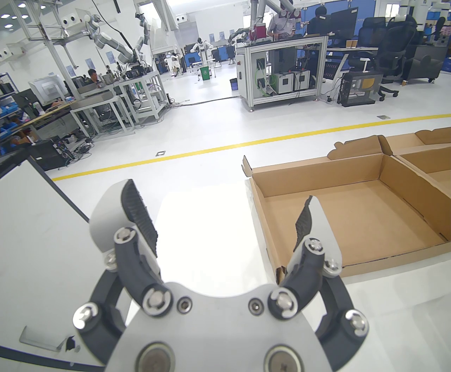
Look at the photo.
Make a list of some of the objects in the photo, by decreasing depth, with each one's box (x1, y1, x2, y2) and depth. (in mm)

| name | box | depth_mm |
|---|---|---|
| black office chair | [211, 49, 222, 68] | 5834 |
| black office chair | [226, 46, 235, 64] | 5781 |
| green trash bin | [200, 66, 210, 81] | 5571 |
| computer monitor | [72, 76, 87, 88] | 3304 |
| black office chair | [357, 17, 387, 48] | 2758 |
| computer monitor | [29, 75, 68, 105] | 2689 |
| computer monitor | [314, 15, 331, 36] | 2416 |
| black computer tower | [338, 72, 383, 107] | 2342 |
| black computer tower | [27, 140, 68, 170] | 2305 |
| computer monitor | [329, 7, 358, 41] | 2083 |
| open cardboard box | [242, 152, 451, 283] | 321 |

